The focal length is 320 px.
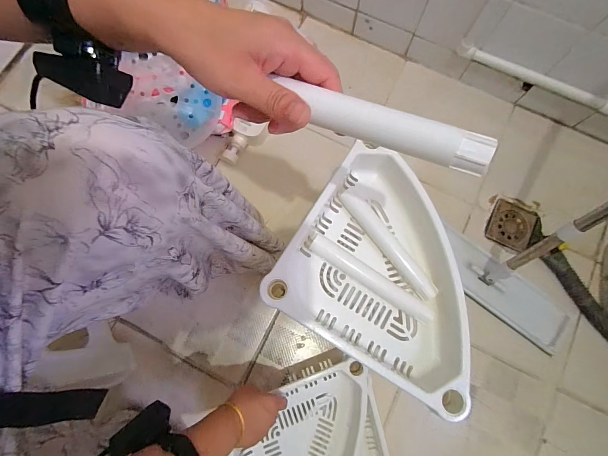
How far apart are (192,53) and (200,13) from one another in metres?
0.027

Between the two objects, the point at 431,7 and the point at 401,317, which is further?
the point at 431,7

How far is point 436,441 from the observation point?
0.678 metres

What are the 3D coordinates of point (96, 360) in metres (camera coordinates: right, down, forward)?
(-0.382, 0.245, 0.592)

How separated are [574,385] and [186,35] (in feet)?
3.118

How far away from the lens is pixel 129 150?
0.725ft

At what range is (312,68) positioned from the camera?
0.228 meters

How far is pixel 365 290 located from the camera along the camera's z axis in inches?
17.79

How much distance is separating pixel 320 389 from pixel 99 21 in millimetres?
639

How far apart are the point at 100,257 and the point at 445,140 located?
251 mm

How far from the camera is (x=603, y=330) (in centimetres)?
71.8

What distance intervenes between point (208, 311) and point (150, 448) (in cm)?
35.8

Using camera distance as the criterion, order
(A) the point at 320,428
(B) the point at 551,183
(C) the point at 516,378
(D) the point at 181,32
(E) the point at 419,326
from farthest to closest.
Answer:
(B) the point at 551,183 → (C) the point at 516,378 → (A) the point at 320,428 → (E) the point at 419,326 → (D) the point at 181,32

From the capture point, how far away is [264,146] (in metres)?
0.806

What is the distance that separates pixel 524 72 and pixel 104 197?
0.907 meters

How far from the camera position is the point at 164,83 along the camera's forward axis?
2.366 ft

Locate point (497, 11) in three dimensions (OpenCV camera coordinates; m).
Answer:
(0.396, -0.443, 0.655)

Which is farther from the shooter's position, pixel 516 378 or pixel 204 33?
pixel 516 378

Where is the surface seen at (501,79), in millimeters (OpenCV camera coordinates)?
(487, -367, 790)

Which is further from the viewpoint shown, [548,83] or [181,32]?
[548,83]

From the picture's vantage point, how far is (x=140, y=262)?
0.279 metres

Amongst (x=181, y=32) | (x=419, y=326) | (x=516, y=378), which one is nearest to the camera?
(x=181, y=32)

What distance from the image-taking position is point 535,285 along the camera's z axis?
73.4cm
